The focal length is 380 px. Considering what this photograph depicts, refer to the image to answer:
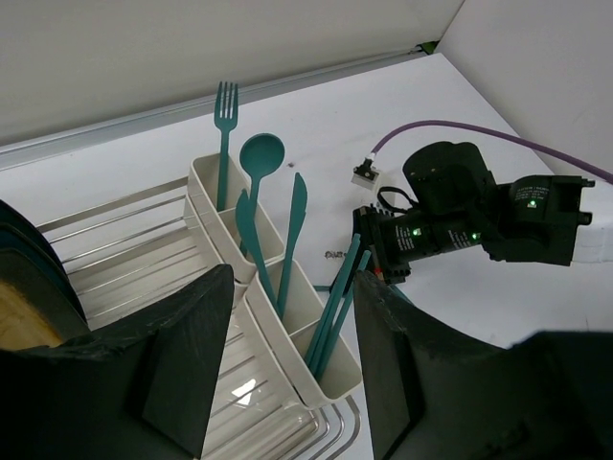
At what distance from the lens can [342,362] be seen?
330 mm

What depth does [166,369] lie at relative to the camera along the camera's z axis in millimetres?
82

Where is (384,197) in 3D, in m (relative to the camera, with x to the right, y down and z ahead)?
(0.101, -0.046, 0.486)

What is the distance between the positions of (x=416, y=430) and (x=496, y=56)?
3.079 feet

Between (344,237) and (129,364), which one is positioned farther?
(344,237)

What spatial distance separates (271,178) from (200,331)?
1.661ft

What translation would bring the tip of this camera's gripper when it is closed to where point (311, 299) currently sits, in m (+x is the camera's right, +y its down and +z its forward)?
(0.011, 0.043, 0.191)

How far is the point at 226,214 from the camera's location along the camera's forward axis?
0.353 m

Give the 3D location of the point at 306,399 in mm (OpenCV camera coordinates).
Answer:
(0, 142, 321)

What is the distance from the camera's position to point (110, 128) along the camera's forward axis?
0.571 meters

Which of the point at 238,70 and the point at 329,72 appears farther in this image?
the point at 329,72

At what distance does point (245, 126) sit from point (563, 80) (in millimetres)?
618

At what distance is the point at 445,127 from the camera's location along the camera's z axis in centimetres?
76.8

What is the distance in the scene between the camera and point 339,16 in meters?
0.673

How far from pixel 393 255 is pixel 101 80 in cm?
46.7

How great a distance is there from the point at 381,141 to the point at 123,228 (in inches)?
18.11

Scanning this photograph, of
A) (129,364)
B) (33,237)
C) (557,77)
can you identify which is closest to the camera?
(129,364)

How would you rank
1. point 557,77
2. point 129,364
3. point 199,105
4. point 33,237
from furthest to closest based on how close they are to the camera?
point 557,77, point 199,105, point 33,237, point 129,364

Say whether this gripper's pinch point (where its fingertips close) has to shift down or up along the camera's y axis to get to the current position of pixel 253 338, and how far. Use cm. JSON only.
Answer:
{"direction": "down", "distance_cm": 9.1}

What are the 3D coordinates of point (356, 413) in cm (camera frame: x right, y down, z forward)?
(6.3, 22.5, 46.8)

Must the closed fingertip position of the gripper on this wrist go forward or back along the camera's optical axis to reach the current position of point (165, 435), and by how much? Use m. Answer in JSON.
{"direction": "back", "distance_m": 0.067}

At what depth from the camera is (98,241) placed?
1.537 ft

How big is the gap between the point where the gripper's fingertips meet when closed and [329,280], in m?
0.400

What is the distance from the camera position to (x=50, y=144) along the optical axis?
53.3 cm

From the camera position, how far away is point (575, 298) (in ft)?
2.118

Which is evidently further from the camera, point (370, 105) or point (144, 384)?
point (370, 105)

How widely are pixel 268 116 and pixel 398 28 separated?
37.6cm
